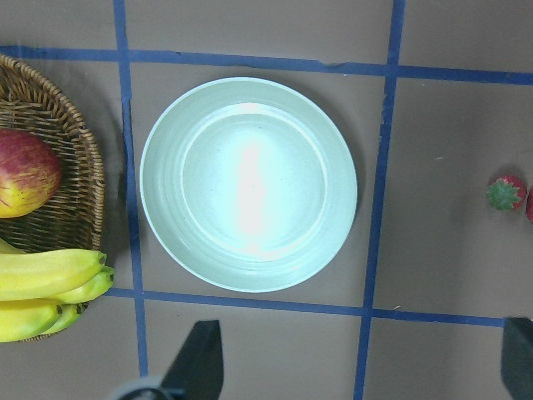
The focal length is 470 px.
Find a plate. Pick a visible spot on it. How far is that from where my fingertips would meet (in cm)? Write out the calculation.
Where the fingertips would meet: at (361, 328), depth ≈ 15.9 cm
Plate: at (250, 180), depth ≈ 43.3 cm
Ahead = object depth - fingertip depth = 43.3 - 15.9 = 27.4 cm
Right of the fingertips ≈ -8.3 cm
Down from the fingertips ≈ -7.0 cm
Distance = √(ahead² + right² + down²) = √(27.4² + (-8.3)² + (-7.0)²) = 29.5 cm
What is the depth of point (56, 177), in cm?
41.1
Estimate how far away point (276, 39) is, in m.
0.402
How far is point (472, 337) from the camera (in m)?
0.480
